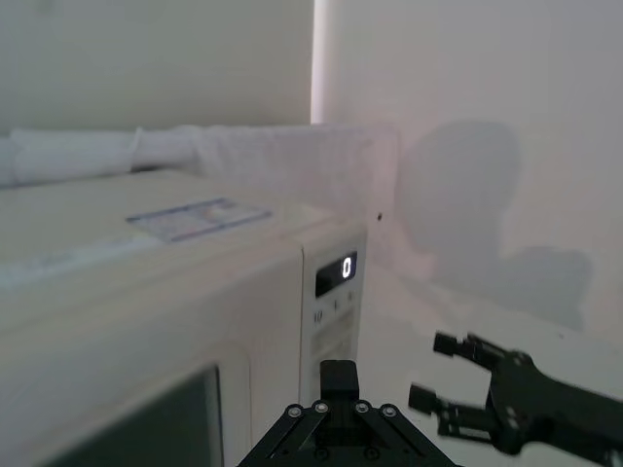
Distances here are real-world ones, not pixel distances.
The spot at pixel (19, 146) and the spot at pixel (397, 142) are 0.744m apart.
Comparing how far the spot at pixel (19, 146) and the spot at pixel (21, 126) are from the camera, the farther is the spot at pixel (21, 126).
From the lens, the spot at pixel (52, 117) is about 0.476m away.
The depth of the spot at pixel (296, 385) is 0.288m.
The depth offset of the spot at pixel (397, 142) relative to the spot at pixel (112, 266) is 0.711m.
Along the camera's viewing axis, the spot at pixel (244, 278) is 0.224m out.
